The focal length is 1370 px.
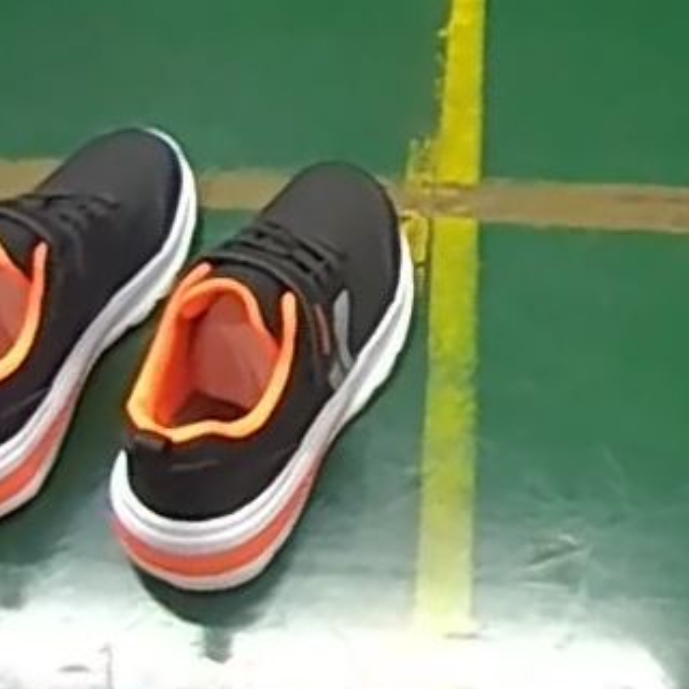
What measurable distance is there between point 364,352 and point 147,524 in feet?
0.429

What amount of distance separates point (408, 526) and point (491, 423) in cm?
6.5

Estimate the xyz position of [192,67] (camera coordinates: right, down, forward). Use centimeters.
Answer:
(-8.9, -16.2, 80.0)

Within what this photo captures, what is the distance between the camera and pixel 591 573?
59.9 cm

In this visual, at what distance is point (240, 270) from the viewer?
1.868ft

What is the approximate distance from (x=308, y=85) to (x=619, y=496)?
306mm

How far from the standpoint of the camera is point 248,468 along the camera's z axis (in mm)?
566

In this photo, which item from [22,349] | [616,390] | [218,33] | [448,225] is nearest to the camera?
[22,349]

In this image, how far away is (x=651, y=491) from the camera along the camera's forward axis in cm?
61.9

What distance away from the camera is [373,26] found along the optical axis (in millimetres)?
795

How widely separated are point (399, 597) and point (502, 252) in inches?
7.71

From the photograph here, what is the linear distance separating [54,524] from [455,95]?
31.8 centimetres

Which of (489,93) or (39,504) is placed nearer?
(39,504)

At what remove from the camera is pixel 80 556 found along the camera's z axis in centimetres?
61.9

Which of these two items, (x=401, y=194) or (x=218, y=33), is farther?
(x=218, y=33)

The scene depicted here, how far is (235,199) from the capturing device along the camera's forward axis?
72.1 cm

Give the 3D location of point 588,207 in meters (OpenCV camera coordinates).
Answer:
(0.128, -0.072, 0.712)

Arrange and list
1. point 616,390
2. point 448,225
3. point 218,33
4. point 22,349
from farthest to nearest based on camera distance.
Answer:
point 218,33 → point 448,225 → point 616,390 → point 22,349

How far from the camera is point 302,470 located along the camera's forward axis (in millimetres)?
601

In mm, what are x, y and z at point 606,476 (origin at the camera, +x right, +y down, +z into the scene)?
(119, 60, 624)

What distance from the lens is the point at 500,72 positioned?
0.782 metres

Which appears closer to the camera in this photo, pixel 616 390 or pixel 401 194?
pixel 616 390

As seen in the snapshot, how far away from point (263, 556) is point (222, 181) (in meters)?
0.225
